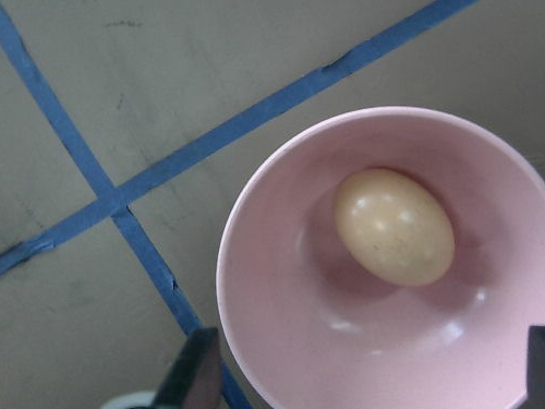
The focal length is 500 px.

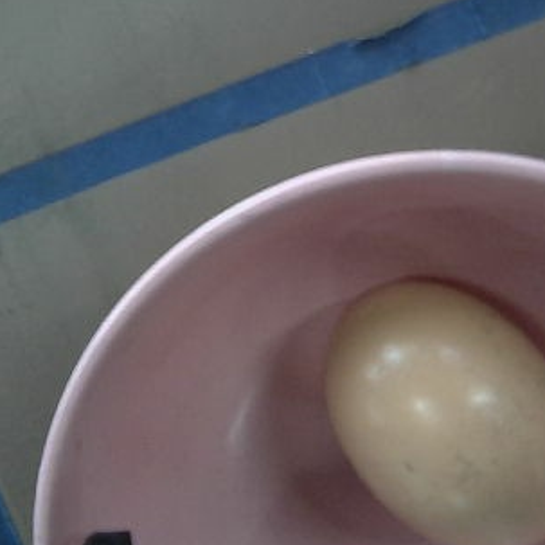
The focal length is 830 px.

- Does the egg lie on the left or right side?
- right
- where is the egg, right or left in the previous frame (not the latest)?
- right
